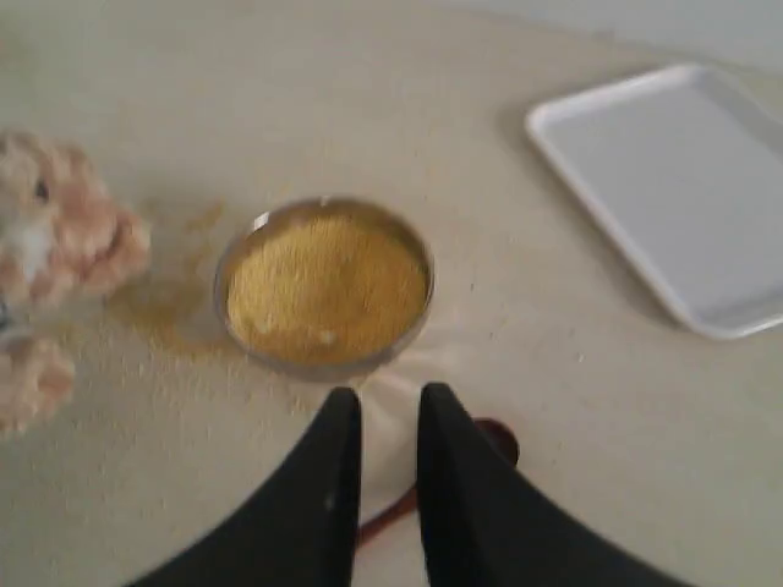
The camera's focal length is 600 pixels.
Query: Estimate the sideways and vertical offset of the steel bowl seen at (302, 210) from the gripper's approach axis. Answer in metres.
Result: It's 0.058 m left and 0.039 m down.
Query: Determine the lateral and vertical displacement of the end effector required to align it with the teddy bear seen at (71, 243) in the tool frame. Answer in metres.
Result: Shift 0.182 m left and 0.037 m down.
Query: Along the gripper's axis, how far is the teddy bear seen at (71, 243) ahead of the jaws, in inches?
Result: 9.4 in in the pointing direction.
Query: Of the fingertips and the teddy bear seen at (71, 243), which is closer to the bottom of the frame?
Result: The fingertips are closer to the bottom edge than the teddy bear seen at (71, 243).
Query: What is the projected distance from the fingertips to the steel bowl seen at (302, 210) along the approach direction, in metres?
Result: About 0.319 m, forward only.
